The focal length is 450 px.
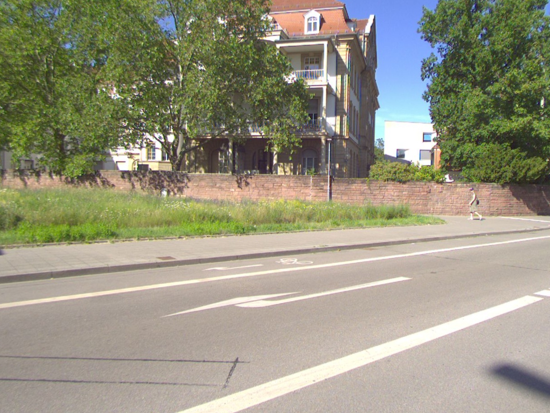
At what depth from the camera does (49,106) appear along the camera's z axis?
35730 mm

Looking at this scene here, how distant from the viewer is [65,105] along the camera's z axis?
30.3m

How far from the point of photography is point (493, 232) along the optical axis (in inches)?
743

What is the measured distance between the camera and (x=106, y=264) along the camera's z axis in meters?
8.74

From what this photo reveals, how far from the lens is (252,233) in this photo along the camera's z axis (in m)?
14.4

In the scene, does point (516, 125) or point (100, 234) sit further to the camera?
point (516, 125)

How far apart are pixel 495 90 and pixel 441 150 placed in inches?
1428

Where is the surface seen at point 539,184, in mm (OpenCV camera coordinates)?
(20159, -1599, 33588)

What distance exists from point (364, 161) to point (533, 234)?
34692mm

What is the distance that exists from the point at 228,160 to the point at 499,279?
35.9 m

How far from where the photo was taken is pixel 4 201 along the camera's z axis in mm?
13738

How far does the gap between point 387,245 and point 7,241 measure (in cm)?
1024

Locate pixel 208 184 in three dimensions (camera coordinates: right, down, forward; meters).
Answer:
(-4.71, -1.49, 31.89)

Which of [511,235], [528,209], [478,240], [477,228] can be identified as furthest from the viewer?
[528,209]

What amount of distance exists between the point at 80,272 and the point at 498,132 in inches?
1305

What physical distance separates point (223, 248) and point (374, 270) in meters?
3.88

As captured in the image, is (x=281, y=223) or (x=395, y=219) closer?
(x=281, y=223)

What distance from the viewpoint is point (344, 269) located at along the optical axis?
926 centimetres

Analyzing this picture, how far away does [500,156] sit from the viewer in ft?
102

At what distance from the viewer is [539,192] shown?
33593mm

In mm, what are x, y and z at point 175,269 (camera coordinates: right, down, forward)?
(-1964, 1201, 8963)

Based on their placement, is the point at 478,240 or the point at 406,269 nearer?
the point at 406,269

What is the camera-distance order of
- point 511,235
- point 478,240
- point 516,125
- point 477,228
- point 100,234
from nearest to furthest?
point 100,234 < point 478,240 < point 511,235 < point 477,228 < point 516,125
